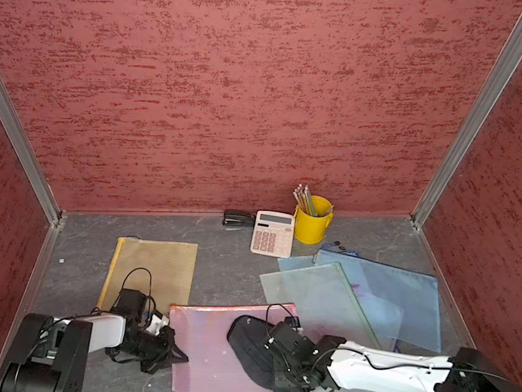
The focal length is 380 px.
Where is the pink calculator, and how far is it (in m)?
(273, 235), 1.153 m
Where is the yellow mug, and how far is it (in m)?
(310, 230), 1.113 m
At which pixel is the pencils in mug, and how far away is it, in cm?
(302, 193), 105.5 cm
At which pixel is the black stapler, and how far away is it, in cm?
(231, 219), 119.8 cm
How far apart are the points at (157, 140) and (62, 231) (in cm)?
43.6
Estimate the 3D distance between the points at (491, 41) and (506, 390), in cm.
79.6
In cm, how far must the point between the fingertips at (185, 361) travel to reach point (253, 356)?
16.3
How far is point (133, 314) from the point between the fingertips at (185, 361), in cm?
20.3
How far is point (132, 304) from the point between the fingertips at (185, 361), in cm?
21.2
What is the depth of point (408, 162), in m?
1.107
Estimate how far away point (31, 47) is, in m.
0.866
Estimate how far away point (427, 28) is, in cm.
83.3
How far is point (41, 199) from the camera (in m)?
1.181
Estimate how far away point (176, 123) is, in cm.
100.0
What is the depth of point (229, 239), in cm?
117.2
